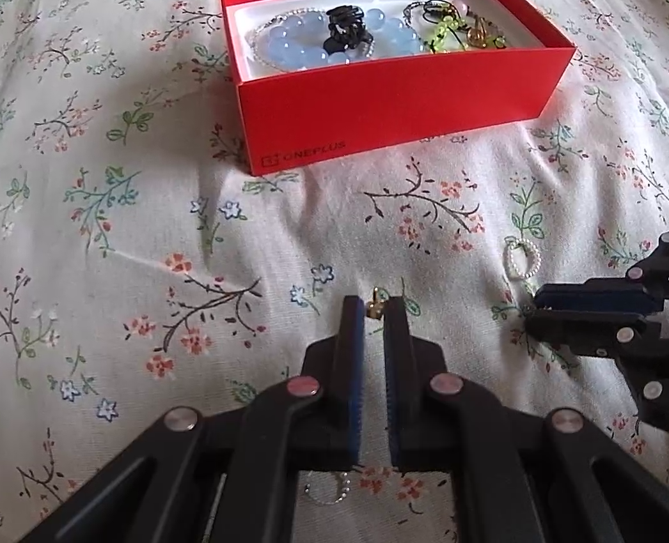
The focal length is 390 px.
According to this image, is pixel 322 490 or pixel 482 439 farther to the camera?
pixel 322 490

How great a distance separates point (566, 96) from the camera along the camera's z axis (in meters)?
0.210

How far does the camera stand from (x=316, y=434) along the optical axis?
76 mm

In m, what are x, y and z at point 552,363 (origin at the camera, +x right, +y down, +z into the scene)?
(0.094, 0.044, 0.151)

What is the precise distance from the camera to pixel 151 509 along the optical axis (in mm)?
52

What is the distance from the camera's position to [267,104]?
143mm

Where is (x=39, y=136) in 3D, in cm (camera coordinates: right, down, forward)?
(-18.4, -7.2, 18.1)

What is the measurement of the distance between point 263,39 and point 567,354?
0.682 ft

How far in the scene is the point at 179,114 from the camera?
0.186 m

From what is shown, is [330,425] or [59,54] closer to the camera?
[330,425]

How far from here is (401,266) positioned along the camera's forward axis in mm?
166

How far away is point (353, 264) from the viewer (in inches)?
6.52

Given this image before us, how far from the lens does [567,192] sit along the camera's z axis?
7.20 inches

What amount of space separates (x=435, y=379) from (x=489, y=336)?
0.279ft

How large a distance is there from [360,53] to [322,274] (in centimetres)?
10.8

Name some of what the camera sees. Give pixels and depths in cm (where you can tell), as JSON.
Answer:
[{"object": "blue bead bracelet", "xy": [293, 41]}, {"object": "floral bedspread", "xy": [69, 191], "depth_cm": 16.9}, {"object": "red box", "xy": [389, 108], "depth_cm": 16.4}, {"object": "small gold earring", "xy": [374, 310]}]

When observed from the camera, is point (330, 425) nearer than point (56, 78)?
Yes

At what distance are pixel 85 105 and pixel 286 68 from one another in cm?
13.7
